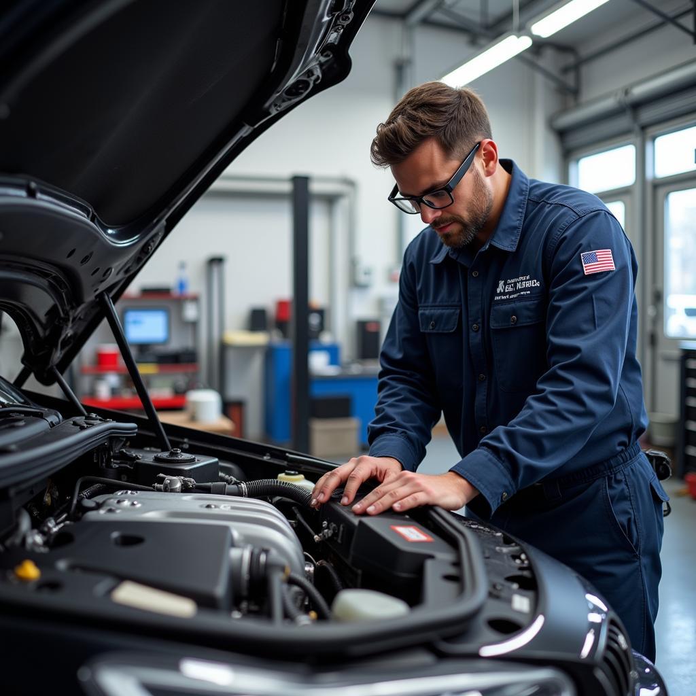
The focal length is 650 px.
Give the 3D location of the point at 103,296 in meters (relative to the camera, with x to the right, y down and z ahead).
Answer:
(-0.55, -0.12, 1.47)

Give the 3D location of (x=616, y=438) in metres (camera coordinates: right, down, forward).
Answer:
(0.54, 0.18, 1.30)

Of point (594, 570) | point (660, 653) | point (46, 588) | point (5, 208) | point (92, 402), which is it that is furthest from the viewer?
point (92, 402)

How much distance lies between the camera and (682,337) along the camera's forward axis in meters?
5.97

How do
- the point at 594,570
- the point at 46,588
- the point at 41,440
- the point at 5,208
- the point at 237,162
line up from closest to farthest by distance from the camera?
1. the point at 46,588
2. the point at 5,208
3. the point at 41,440
4. the point at 594,570
5. the point at 237,162

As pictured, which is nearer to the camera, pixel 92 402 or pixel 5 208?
pixel 5 208

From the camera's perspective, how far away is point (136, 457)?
140 centimetres

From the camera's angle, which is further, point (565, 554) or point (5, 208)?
point (565, 554)

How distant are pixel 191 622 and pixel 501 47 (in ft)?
17.6

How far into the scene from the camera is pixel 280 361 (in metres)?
6.20

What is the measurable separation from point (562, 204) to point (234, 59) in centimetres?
72

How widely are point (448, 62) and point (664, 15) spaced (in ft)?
7.85

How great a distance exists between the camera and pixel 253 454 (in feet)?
5.06

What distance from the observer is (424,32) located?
705 centimetres

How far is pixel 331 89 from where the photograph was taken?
683 centimetres

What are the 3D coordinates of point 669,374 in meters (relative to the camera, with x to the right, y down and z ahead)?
(3.04, 0.25, 6.12)

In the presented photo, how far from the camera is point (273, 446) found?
4.90 ft

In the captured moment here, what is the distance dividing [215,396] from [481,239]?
2860 millimetres

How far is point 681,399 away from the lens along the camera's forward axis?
475 cm

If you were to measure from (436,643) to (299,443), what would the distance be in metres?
3.62

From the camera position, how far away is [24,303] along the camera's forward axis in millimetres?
1289

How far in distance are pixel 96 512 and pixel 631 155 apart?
262 inches

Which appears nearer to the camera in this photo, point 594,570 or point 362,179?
point 594,570
